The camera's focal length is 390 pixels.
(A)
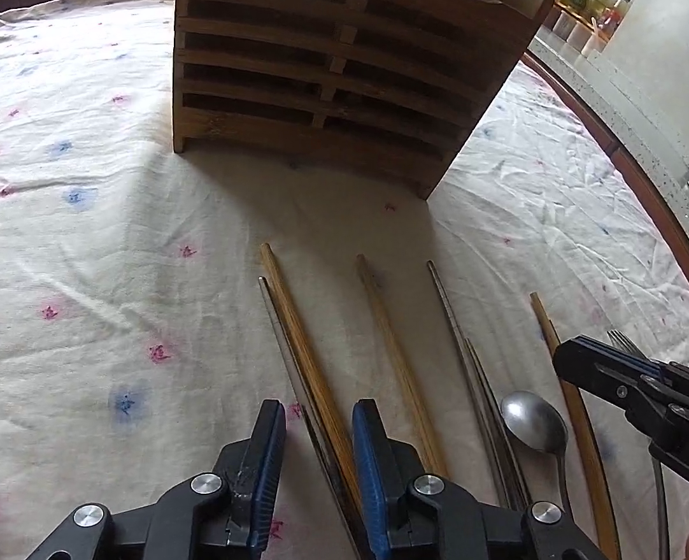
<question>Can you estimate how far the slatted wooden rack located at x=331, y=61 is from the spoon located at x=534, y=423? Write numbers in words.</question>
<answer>seventeen centimetres</answer>
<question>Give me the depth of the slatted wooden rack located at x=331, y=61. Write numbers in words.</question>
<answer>fifteen centimetres</answer>
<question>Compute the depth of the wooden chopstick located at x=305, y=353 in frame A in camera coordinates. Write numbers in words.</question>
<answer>fourteen centimetres</answer>
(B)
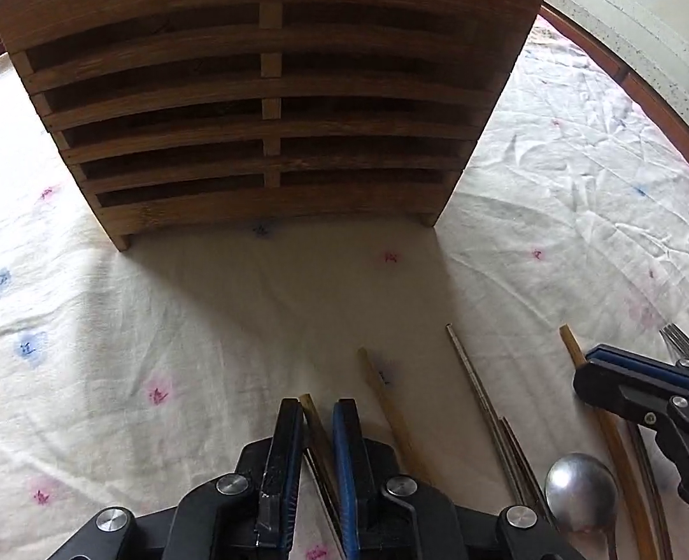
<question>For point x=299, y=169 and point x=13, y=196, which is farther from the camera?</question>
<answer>point x=13, y=196</answer>
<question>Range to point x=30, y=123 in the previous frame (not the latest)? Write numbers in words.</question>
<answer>sixteen centimetres</answer>
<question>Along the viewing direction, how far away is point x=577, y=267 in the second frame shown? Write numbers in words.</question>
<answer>eighteen centimetres</answer>
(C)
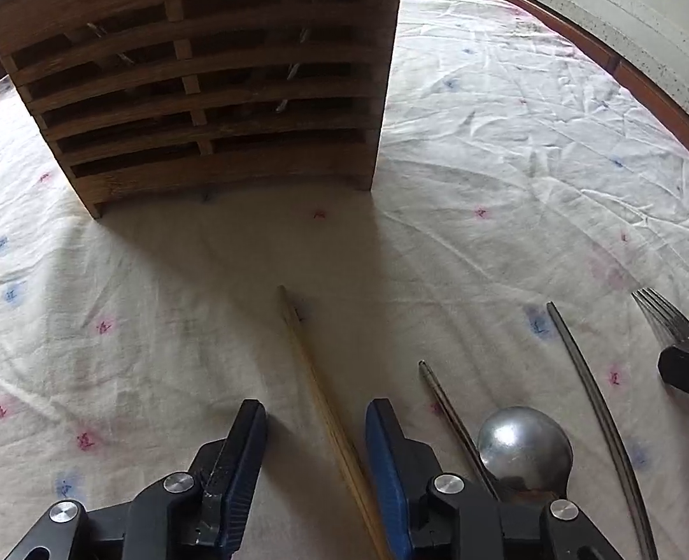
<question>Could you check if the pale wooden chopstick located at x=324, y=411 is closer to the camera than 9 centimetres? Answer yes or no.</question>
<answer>no</answer>
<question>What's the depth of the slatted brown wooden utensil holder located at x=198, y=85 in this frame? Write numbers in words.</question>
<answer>twelve centimetres</answer>
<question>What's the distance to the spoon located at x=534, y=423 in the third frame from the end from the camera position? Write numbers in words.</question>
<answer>fifteen centimetres</answer>
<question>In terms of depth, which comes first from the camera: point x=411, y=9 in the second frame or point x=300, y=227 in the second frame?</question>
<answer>point x=411, y=9 in the second frame</answer>
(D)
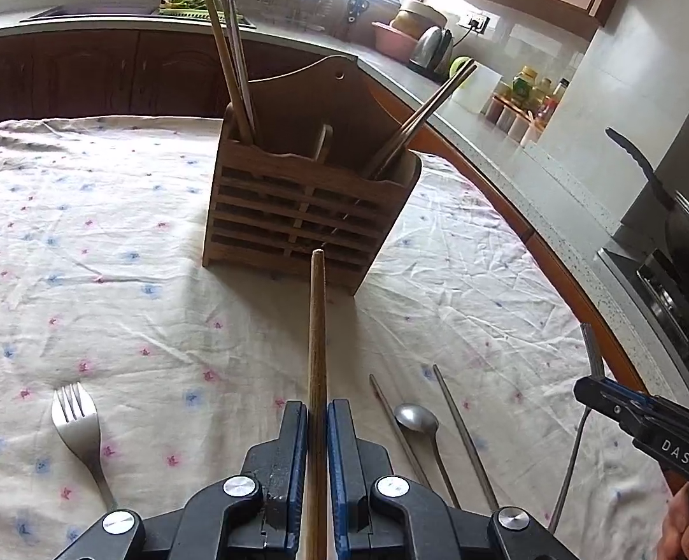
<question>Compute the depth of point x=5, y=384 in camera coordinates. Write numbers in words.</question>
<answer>eighteen centimetres</answer>
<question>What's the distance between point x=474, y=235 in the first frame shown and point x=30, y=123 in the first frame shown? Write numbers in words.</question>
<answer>twenty-six centimetres</answer>
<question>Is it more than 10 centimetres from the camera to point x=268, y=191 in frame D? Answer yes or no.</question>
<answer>yes</answer>
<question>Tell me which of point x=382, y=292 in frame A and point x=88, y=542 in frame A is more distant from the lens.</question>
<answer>point x=382, y=292 in frame A</answer>
